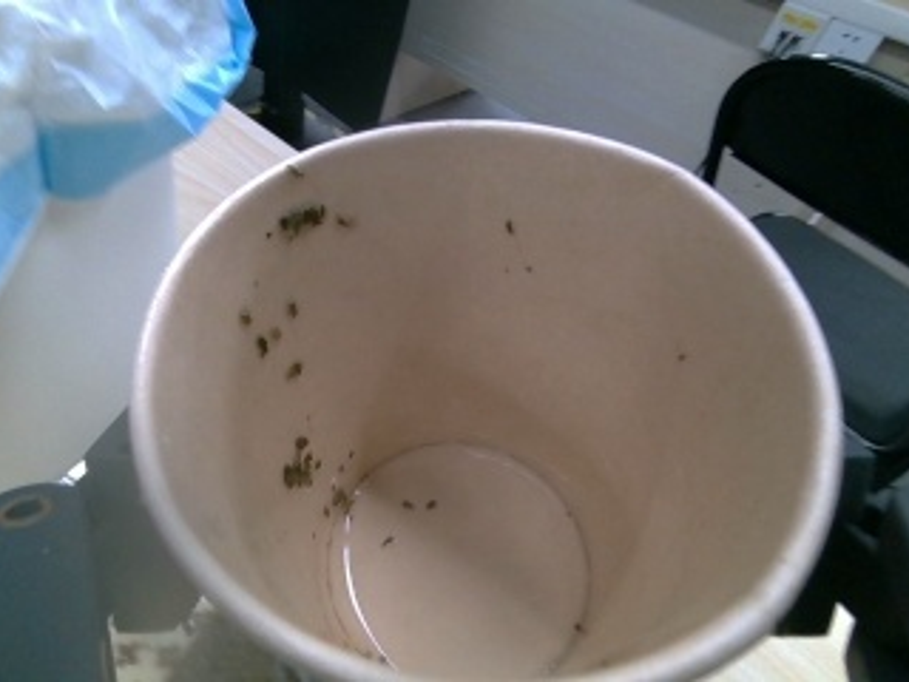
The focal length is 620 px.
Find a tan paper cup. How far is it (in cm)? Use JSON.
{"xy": [487, 430], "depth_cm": 15.6}
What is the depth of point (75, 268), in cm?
23.2
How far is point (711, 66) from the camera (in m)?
1.21
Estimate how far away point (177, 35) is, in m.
0.21
